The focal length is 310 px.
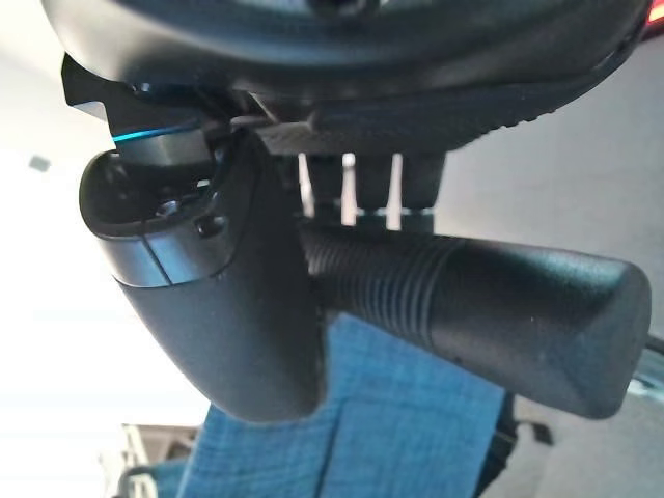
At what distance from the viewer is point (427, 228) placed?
0.123 m

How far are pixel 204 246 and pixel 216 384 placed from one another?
41 millimetres

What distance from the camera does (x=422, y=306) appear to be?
2.92 inches

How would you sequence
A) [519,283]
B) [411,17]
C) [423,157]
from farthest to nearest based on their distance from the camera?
[423,157]
[519,283]
[411,17]

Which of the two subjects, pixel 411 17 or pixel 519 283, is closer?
pixel 411 17

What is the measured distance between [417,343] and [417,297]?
0.043 ft

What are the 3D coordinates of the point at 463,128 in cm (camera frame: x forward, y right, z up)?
(6.6, 2.8, 2.8)

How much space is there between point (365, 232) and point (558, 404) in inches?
2.36

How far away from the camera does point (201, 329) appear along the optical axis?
0.068 m

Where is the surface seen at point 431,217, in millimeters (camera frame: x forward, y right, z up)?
(124, 40, 17)

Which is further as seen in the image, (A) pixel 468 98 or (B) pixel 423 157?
(B) pixel 423 157

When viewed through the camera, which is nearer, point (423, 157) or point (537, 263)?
point (537, 263)

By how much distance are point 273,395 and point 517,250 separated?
2.78 inches

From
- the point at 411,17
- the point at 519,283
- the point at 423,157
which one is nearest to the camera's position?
the point at 411,17

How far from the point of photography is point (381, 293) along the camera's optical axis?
0.082 meters

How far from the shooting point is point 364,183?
0.376ft

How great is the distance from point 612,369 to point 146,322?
0.092m

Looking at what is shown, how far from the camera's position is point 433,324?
7.3 centimetres

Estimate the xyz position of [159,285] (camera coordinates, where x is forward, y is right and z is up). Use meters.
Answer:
(0.062, -0.034, -0.005)

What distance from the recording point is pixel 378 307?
0.084m

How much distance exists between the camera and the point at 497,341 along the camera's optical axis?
6.4cm

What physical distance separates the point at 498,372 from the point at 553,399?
0.010 meters

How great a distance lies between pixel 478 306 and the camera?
2.62 inches
